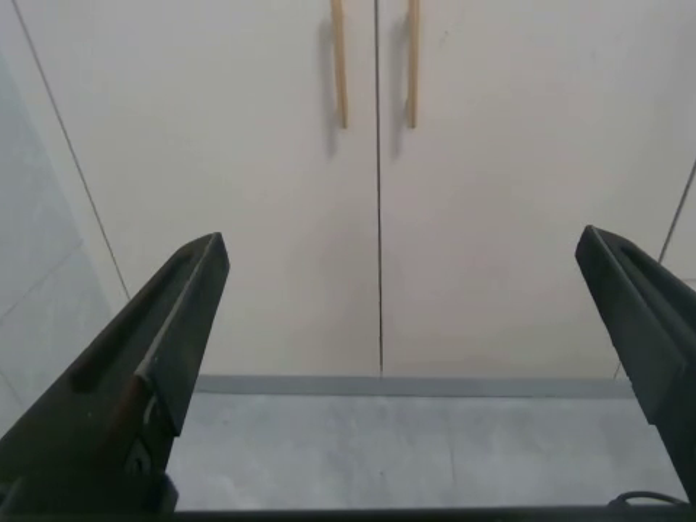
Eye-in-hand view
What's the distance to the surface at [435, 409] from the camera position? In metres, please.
0.840 m or so.
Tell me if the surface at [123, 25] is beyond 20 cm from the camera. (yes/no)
Yes.
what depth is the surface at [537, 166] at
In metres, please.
The depth is 0.571 m.
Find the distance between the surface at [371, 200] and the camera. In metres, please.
The camera is 0.616 m from the surface at [371, 200].
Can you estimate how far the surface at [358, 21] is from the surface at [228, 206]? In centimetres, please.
Somewhere around 28.2 cm.
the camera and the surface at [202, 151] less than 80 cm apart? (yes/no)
Yes.
